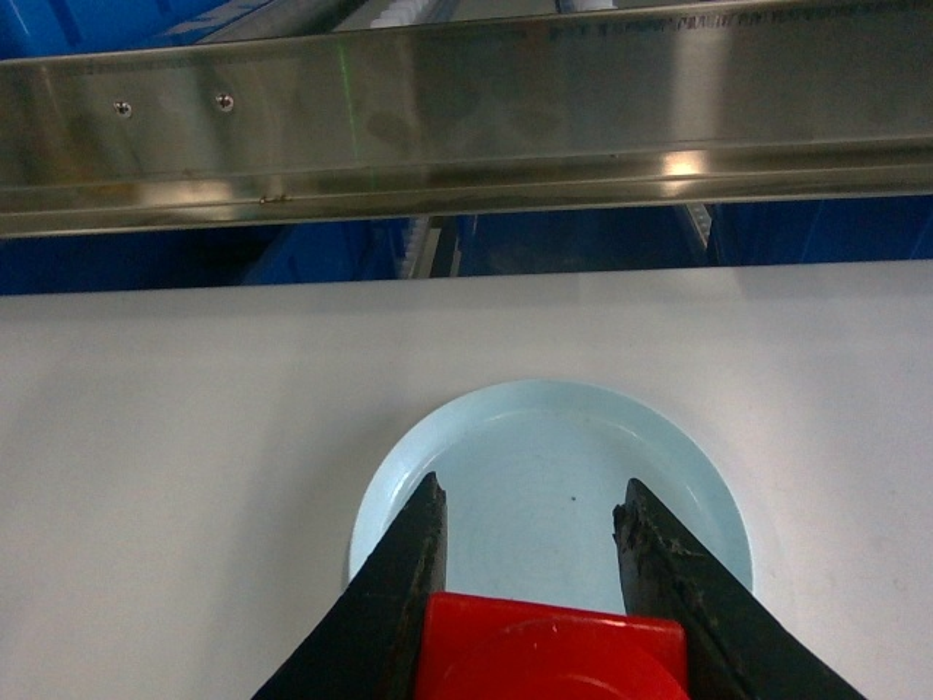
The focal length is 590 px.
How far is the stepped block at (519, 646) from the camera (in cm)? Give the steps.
True size ~ 3.1 cm
Edge pixels: (423, 646), (684, 646)
Size in the image = 684 - 423 = 261 px
Distance = focal length * true size / size in the image = 590 * 3.1 / 261 = 7.0 cm
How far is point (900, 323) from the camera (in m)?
0.368
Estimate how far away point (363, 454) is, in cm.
33.5
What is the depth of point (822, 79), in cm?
27.7
